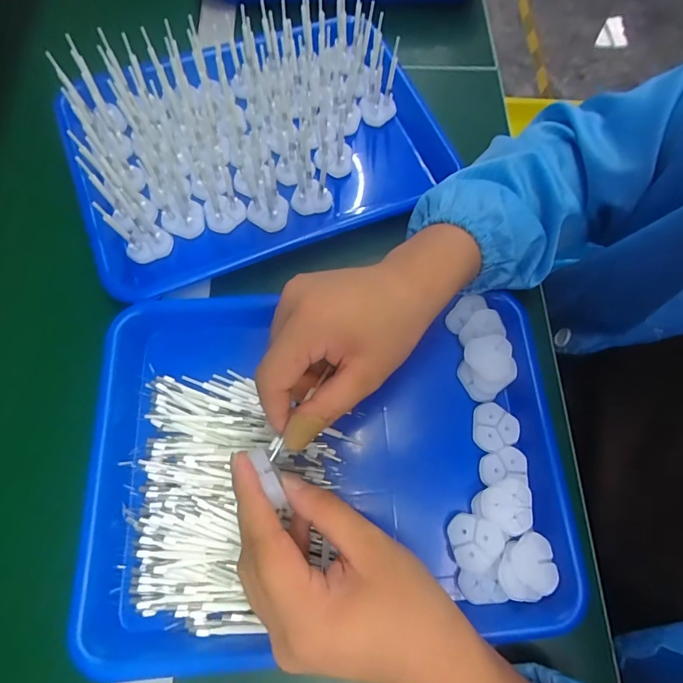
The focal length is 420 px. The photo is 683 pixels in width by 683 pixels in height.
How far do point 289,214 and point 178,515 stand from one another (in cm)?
26.4

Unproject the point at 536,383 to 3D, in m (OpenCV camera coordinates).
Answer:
(0.158, 0.034, 0.335)

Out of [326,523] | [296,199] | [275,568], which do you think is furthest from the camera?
[296,199]

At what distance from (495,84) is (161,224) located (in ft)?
1.306

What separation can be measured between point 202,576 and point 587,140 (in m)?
0.417

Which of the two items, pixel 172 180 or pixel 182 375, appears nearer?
pixel 182 375

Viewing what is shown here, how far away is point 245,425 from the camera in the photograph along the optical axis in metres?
0.315

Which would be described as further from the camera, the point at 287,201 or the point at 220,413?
the point at 287,201

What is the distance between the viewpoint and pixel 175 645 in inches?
10.44

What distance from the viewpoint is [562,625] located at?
0.264 meters

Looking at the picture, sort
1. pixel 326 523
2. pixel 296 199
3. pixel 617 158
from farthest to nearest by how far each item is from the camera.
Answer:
pixel 296 199, pixel 617 158, pixel 326 523

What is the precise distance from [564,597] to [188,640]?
246 mm

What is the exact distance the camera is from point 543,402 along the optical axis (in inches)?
13.08

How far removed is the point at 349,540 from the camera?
0.221 m

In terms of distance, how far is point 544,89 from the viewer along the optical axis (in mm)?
1464

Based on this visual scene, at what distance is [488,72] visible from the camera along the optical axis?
18.46 inches

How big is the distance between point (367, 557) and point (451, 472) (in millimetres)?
147

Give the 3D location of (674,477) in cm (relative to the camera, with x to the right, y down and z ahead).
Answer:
(23.6, 9.7, 29.1)

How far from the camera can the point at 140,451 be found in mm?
313

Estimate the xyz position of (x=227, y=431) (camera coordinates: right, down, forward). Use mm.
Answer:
(-84, 67, 310)

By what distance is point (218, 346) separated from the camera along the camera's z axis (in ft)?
1.124

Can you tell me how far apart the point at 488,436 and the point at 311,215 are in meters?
0.249

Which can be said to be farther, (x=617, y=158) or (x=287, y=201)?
(x=287, y=201)
